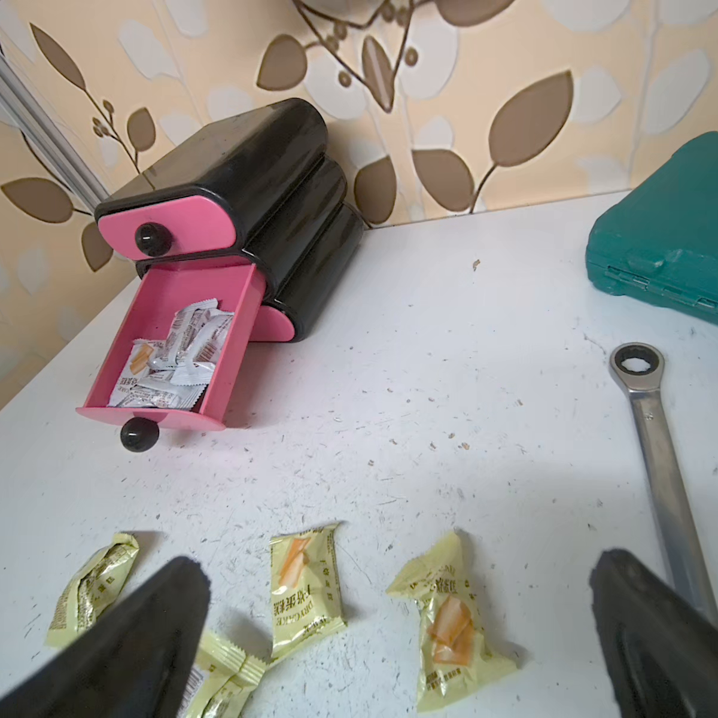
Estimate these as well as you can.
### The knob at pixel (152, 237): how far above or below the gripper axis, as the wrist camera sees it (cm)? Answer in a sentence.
Jog 0.6 cm up.

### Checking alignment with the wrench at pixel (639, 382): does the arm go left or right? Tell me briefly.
The wrench at pixel (639, 382)? right.

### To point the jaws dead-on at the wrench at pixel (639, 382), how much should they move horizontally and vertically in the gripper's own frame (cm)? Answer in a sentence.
It's 18.1 cm right and 6.4 cm down.

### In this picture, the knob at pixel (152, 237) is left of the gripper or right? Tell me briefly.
Easy: left.

